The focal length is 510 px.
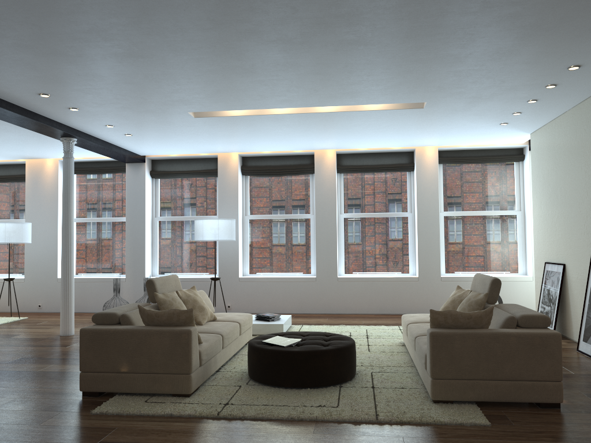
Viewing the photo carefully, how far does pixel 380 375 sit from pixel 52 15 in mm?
4149

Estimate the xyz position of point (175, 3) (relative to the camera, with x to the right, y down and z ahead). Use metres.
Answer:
(-0.85, -1.53, 3.60)

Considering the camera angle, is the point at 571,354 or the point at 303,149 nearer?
the point at 571,354

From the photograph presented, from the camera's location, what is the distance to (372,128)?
7.64 meters

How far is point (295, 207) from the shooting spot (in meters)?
9.89

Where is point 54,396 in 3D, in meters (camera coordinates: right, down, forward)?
(-2.08, 1.51, 4.42)

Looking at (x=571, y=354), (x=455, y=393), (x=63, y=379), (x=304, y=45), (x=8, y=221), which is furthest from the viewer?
(x=8, y=221)

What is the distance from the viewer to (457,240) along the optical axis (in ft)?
31.1

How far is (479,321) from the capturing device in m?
4.14

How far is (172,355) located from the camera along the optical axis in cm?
431

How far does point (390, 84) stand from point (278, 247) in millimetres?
4971

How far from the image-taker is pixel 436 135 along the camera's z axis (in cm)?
814

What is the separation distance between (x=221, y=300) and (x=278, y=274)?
3.88ft

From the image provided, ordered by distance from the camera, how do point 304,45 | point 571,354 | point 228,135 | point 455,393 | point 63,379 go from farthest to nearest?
point 228,135 → point 571,354 → point 63,379 → point 304,45 → point 455,393

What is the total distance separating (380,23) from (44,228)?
845cm

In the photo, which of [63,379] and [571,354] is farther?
[571,354]

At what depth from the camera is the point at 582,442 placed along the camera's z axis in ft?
10.8

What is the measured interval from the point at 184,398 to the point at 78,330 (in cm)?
437

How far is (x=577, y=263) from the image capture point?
255 inches

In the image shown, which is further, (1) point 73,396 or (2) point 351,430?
(1) point 73,396

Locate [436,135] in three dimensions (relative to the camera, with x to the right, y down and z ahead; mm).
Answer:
(2257, -1371, 8187)

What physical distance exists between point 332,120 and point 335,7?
3390 millimetres

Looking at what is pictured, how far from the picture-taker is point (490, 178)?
9.48 m
